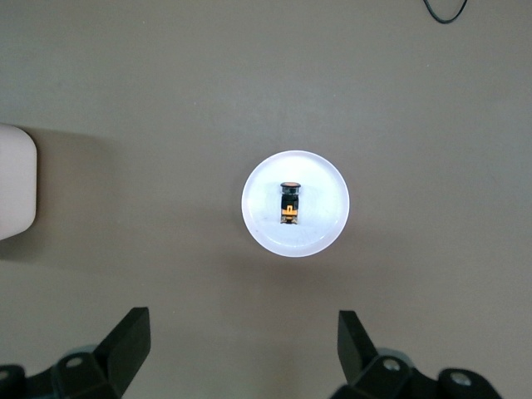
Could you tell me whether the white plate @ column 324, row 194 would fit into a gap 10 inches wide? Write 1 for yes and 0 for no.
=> 1
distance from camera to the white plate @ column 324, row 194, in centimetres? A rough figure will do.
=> The white plate @ column 324, row 194 sits about 56 centimetres away.
